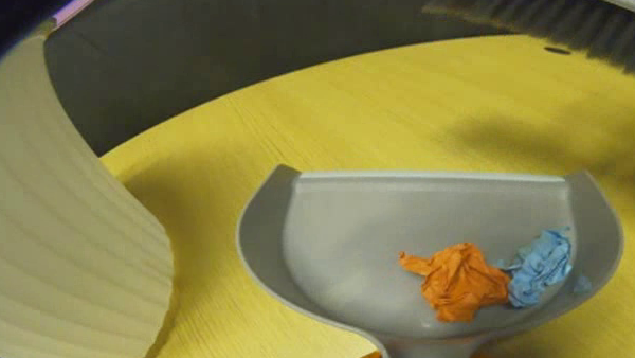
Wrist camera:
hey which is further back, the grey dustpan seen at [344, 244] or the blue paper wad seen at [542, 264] The grey dustpan
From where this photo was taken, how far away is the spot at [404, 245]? About 16.2 centimeters
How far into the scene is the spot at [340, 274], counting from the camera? About 16.0 centimeters
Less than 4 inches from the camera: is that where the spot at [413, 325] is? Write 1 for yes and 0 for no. 0
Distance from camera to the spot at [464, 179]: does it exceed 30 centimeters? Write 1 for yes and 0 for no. 0
